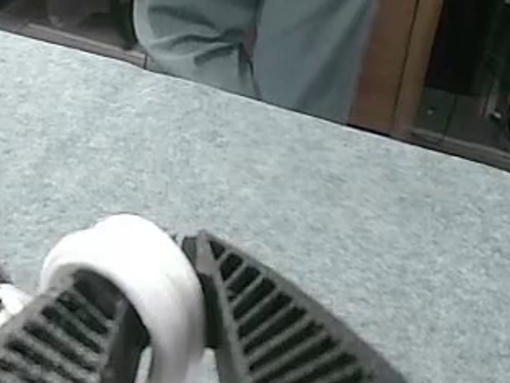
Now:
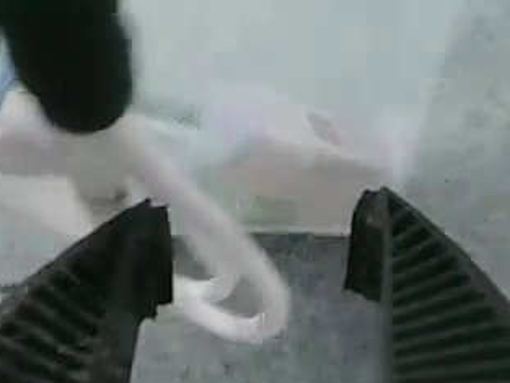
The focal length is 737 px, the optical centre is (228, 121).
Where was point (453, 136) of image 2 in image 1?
hidden
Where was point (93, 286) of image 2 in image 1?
on the gripper
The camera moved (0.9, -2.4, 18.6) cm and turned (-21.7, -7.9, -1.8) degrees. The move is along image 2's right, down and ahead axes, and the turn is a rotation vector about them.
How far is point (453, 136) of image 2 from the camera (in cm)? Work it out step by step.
In image 1: hidden, so can't triangulate
Depth ≈ 28.5 cm
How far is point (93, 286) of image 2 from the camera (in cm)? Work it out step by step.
In image 1: it moves with the camera, so can't triangulate
Depth ≈ 10.7 cm
